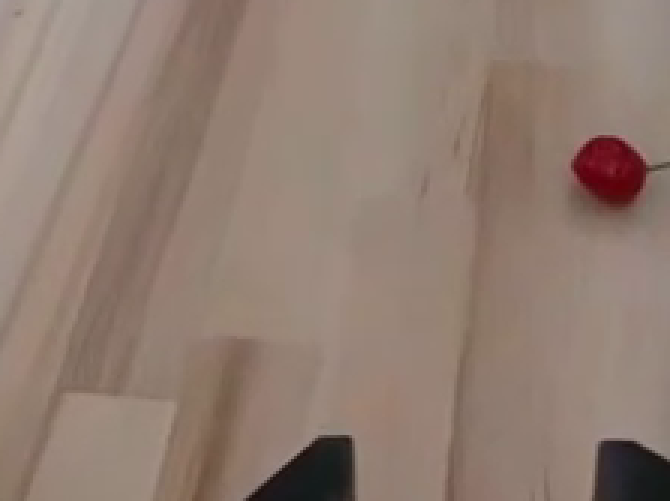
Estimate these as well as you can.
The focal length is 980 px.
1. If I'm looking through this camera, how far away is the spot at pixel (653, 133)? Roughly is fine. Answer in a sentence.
The camera sees the spot at pixel (653, 133) at a depth of 37 cm.
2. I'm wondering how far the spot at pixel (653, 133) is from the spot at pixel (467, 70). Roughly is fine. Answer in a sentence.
The distance from the spot at pixel (467, 70) to the spot at pixel (653, 133) is 8 cm.
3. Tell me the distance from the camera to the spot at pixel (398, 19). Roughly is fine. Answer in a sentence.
The estimated depth of the spot at pixel (398, 19) from the camera is 43 cm.
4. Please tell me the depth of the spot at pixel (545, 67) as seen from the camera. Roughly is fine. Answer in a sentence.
The spot at pixel (545, 67) lies at roughly 40 cm from the camera.
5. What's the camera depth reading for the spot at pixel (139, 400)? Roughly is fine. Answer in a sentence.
The range from the camera to the spot at pixel (139, 400) is 33 cm.
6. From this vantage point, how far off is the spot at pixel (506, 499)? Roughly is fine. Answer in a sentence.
From the lens, the spot at pixel (506, 499) is about 29 cm away.
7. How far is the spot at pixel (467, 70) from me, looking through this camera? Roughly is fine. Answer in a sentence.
The camera depth at the spot at pixel (467, 70) is 41 cm.
